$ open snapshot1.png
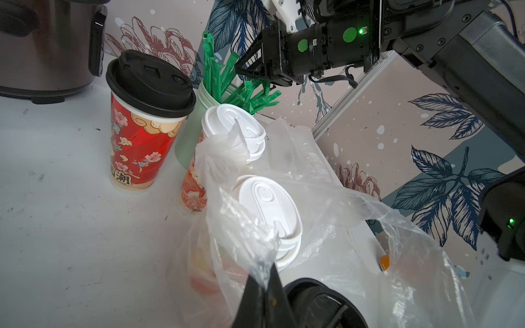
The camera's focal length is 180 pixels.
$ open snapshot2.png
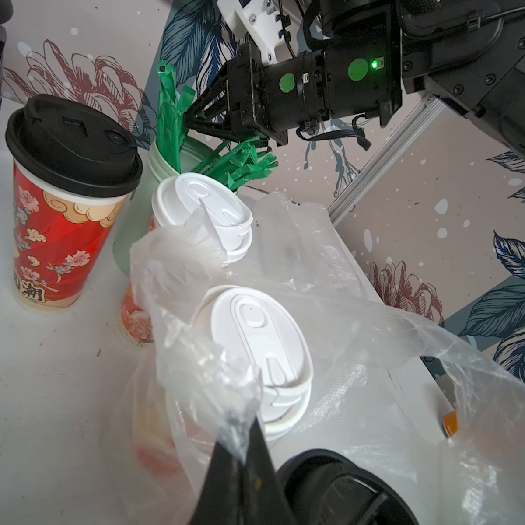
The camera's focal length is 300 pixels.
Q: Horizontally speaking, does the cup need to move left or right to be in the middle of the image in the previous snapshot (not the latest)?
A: right
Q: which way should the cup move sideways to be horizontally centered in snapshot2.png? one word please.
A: right
